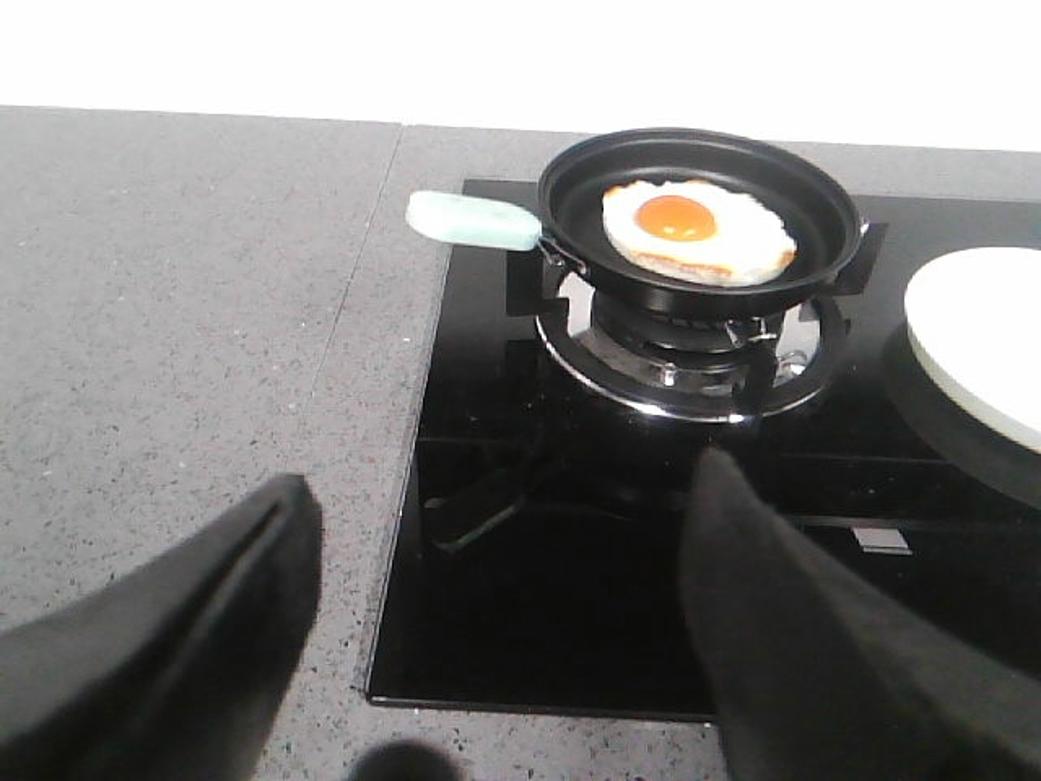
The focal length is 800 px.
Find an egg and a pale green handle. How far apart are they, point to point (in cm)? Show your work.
Egg: at (695, 231), depth ≈ 41.3 cm
Pale green handle: at (452, 218), depth ≈ 33.7 cm
Offset across the image ≈ 11.9 cm
Depth offset = 41.3 - 33.7 = 7.6 cm
Straight-line distance = sqrt(offset across the image^2 + depth offset^2) = sqrt(11.9^2 + 7.6^2) = 14.1 cm
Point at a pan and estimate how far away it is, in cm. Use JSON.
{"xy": [825, 226], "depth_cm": 41.8}
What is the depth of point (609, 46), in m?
0.650
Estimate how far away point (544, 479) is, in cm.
38.1
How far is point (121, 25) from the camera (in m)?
0.651
